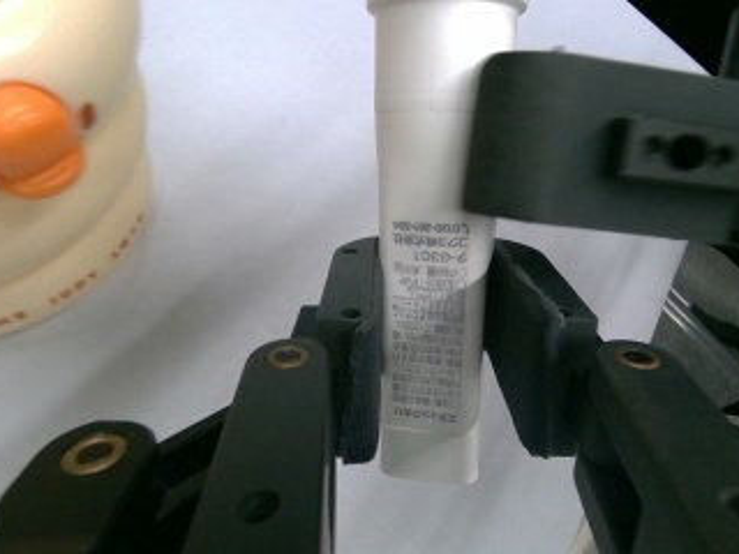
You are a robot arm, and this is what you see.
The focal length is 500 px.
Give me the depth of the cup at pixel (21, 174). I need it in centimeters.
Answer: 9.0
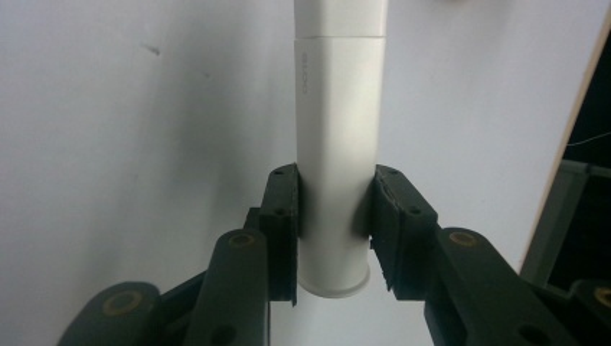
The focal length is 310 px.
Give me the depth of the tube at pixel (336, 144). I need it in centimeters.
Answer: 7.8
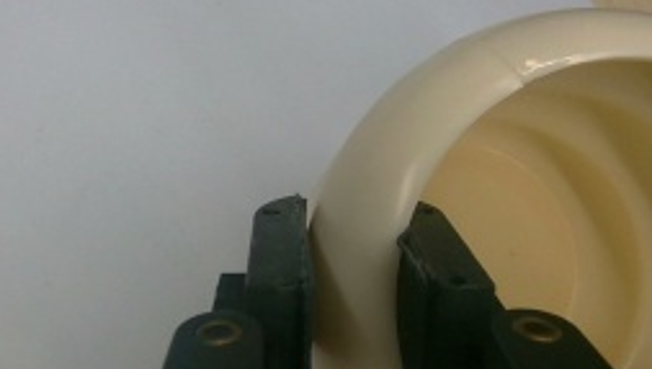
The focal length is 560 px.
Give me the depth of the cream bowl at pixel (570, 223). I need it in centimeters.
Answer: 18.2
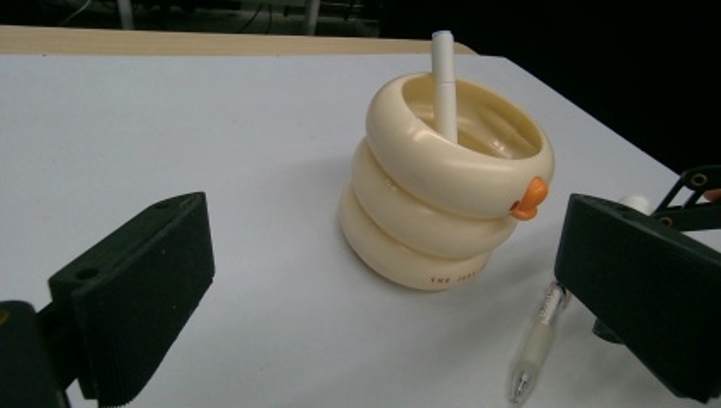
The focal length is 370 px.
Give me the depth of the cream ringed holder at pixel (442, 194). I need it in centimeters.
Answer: 16.9
